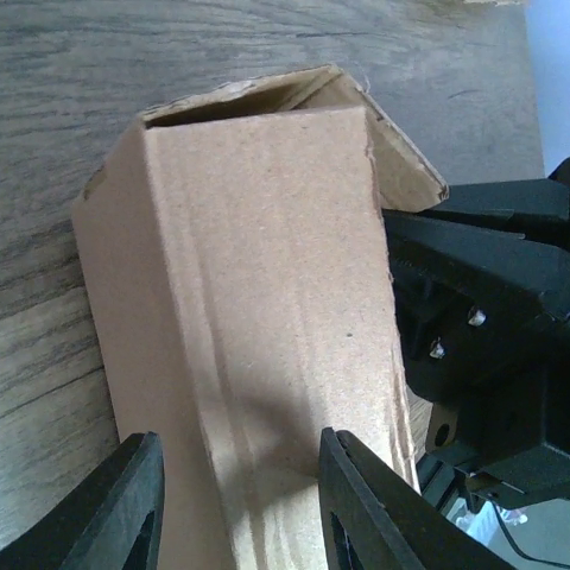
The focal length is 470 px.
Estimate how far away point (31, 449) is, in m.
0.16
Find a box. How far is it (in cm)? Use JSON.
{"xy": [227, 222], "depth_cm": 10.1}
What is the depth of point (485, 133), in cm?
43.8
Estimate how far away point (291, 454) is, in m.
0.10
